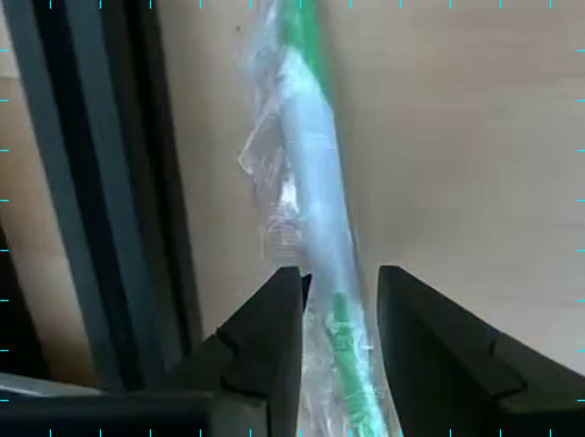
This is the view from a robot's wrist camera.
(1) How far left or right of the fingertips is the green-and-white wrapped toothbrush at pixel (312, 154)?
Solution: For the green-and-white wrapped toothbrush at pixel (312, 154): 0.2 inches left.
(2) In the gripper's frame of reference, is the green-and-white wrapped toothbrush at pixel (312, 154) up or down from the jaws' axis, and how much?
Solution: Shift 1.1 inches up to line up.
